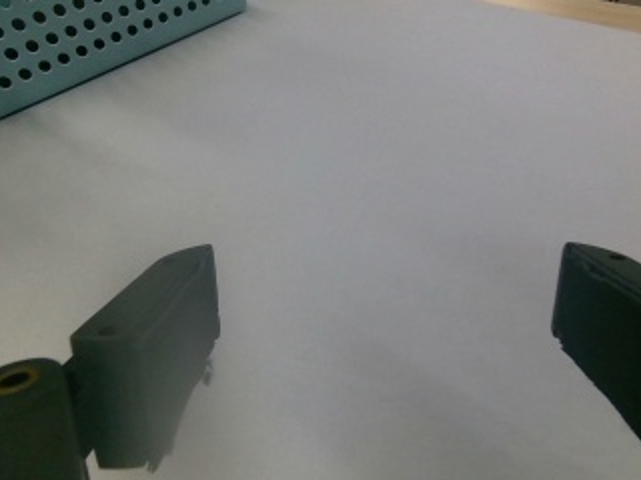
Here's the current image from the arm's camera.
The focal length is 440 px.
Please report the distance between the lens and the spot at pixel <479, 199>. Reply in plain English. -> It's 214 millimeters away.
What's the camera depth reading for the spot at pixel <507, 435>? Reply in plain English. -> It's roughly 141 millimeters from the lens.
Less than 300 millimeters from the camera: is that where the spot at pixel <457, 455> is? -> Yes
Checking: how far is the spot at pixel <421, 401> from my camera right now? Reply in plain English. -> About 153 millimeters.
